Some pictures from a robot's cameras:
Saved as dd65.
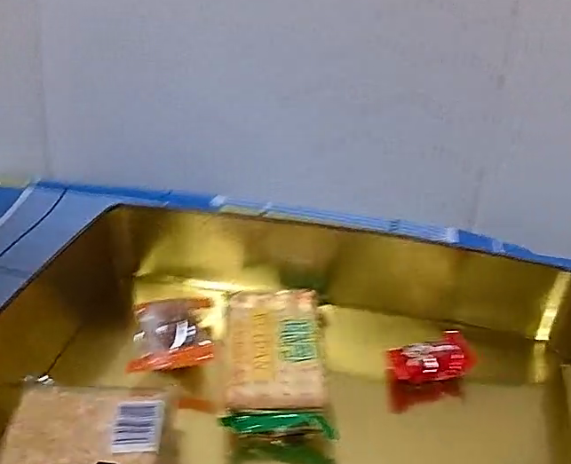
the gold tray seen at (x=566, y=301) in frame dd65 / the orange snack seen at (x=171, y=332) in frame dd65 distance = 21.0cm
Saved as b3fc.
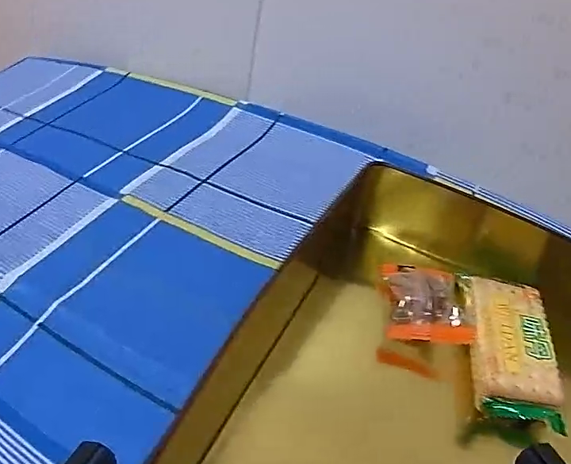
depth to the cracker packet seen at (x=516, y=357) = 22.0cm
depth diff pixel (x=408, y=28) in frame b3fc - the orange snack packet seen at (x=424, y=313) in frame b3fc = 13.6cm
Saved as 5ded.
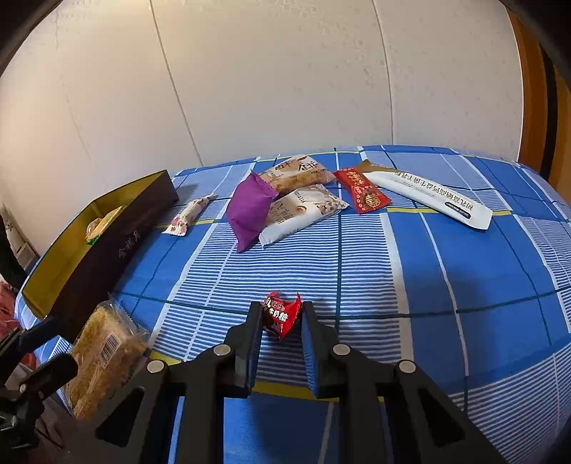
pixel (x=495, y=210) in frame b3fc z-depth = 27.2cm
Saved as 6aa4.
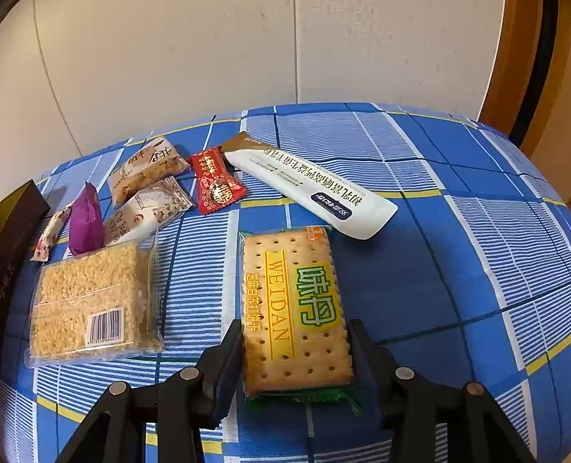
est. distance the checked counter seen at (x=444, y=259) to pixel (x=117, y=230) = 23.8cm
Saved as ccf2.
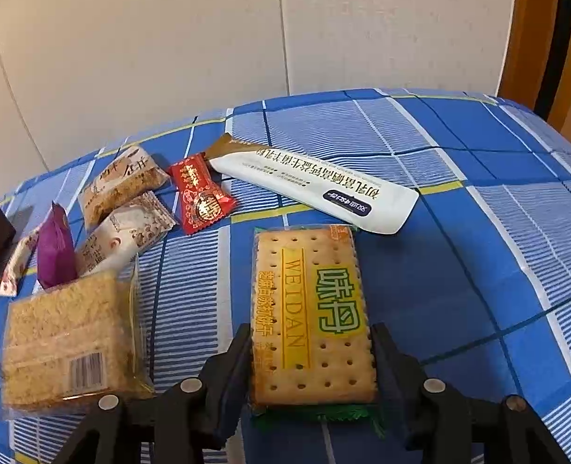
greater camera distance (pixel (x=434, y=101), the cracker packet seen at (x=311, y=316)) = Pixel (x=434, y=101)
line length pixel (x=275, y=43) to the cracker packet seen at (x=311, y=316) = 32.1cm
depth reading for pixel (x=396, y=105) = 26.7cm
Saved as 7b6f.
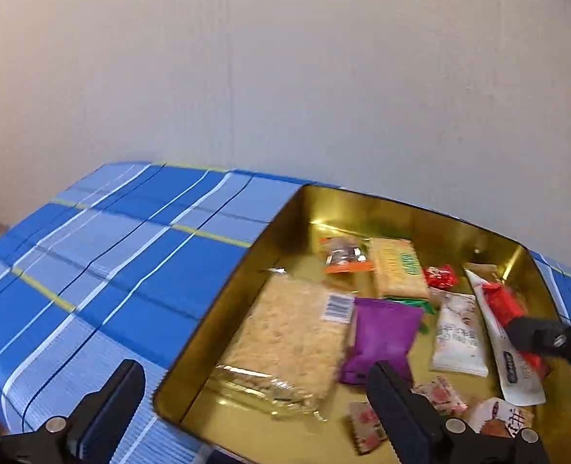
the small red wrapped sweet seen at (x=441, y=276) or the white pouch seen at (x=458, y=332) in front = The white pouch
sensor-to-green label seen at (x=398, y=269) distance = 25.6cm
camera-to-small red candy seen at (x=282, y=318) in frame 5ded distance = 11.7cm
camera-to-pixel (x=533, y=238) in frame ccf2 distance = 14.0cm
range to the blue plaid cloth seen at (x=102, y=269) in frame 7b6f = 26.6cm
